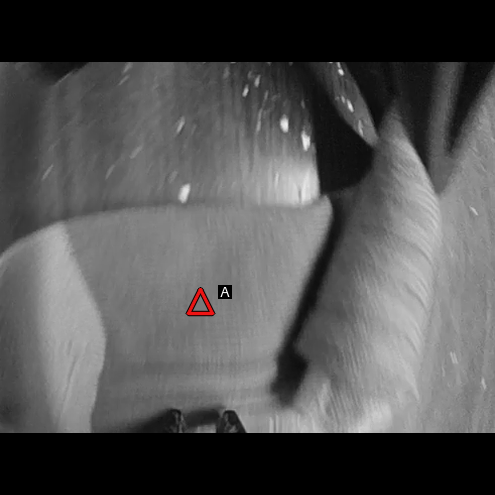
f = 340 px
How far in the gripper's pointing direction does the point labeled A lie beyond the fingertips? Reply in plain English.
The forward distance from the fingertips along the gripper's pointing direction to the point labeled A is 0.7 in.
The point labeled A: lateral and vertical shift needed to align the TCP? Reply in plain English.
The in-plane displacement between the gripper axis and the point labeled A amounts to 0.0 in left and 1.3 in up.
